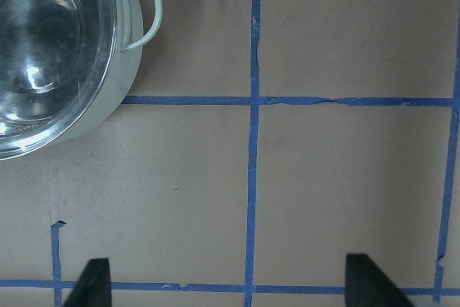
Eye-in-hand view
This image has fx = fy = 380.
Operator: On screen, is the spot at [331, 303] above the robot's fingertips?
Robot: No.
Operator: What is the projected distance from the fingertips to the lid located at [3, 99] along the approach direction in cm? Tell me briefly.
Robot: 25.7cm or so.
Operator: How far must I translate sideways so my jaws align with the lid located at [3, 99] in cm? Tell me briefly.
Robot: I'd say 21.8cm to the left.
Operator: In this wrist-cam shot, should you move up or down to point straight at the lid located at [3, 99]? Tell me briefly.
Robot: Needs to go up.
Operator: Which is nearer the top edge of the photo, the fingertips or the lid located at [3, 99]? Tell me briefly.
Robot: The lid located at [3, 99] is closer to the top edge than the fingertips.
